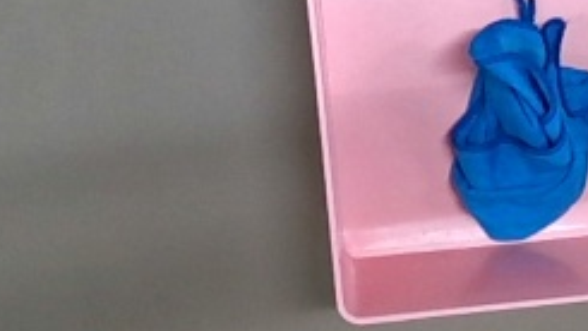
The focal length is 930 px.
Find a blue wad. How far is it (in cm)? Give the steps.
Pixel: (522, 140)
Endpoints: (499, 240), (549, 21)
Span in pixels = √((549 − 499)² + (240 − 21)²) = 225 px
True span ≈ 15.0 cm
Depth = focal length × true span / span in pixels = 930 × 15.0 / 225 = 62.0 cm
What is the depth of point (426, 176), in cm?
63.4
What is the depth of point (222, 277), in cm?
64.9
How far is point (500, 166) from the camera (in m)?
0.601
